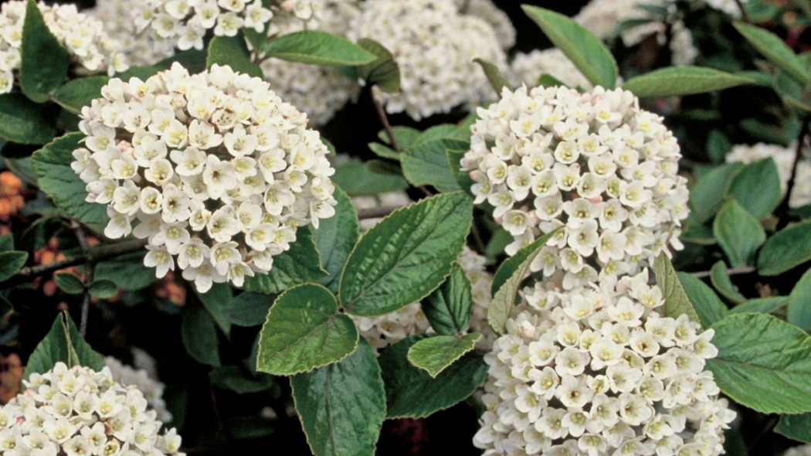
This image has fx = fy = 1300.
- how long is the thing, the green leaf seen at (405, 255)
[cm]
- 5.5 centimeters
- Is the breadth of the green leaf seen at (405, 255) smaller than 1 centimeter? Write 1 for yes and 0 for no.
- 0
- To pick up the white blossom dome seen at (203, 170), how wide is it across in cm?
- 8.3 centimeters
